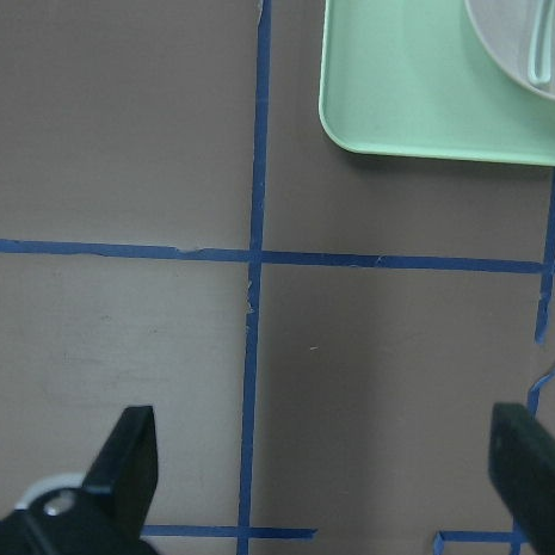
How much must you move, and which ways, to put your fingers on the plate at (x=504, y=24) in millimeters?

right: 152 mm, up: 178 mm and forward: 314 mm

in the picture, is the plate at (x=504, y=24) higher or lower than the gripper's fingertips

higher

